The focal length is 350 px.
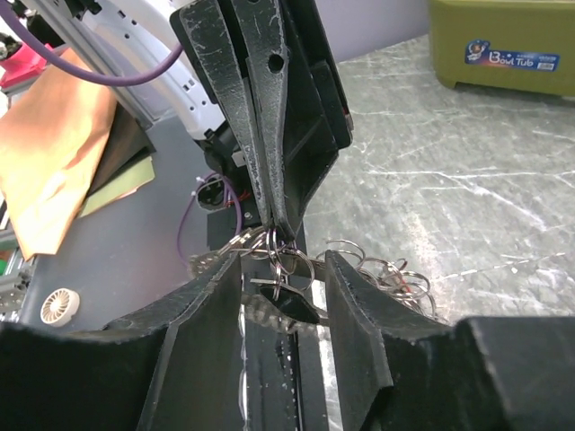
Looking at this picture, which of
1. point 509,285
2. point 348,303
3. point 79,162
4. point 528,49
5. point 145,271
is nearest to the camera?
point 348,303

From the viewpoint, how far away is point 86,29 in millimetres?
626

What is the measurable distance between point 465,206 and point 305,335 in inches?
11.18

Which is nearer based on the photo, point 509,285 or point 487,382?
point 487,382

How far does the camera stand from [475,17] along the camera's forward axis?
1.558 feet

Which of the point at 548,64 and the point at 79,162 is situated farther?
the point at 79,162

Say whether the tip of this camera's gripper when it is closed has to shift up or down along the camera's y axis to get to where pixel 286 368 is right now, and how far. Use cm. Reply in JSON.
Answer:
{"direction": "down", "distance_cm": 17.8}

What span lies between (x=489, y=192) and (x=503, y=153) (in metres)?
0.074

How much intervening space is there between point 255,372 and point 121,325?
420mm

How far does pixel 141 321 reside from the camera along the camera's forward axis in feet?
0.251

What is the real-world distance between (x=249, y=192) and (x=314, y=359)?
29.2 centimetres

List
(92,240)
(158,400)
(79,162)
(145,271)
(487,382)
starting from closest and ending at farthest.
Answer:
(487,382)
(158,400)
(145,271)
(92,240)
(79,162)

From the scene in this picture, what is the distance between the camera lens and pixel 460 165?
1.728 feet

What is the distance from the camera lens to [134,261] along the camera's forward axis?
0.614 meters

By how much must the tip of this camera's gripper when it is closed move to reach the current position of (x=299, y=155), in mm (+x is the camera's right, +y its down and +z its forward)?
(8, -49, 34)

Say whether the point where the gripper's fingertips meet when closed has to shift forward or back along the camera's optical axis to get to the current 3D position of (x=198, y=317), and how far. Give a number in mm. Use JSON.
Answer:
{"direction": "back", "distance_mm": 64}

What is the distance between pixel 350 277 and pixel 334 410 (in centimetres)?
36.6

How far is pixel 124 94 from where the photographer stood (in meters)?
0.770

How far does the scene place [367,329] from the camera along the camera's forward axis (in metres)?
0.068

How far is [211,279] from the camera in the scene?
107mm

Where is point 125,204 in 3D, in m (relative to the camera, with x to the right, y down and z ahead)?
(-0.336, -0.019, 0.701)

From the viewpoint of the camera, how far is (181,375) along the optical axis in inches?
2.88

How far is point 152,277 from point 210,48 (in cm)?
49.5

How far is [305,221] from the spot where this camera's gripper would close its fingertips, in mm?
408

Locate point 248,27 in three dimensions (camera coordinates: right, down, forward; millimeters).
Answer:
(-21, -87, 163)

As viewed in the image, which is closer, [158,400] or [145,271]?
[158,400]

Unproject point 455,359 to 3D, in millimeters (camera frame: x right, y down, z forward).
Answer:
(16, 15, 35)
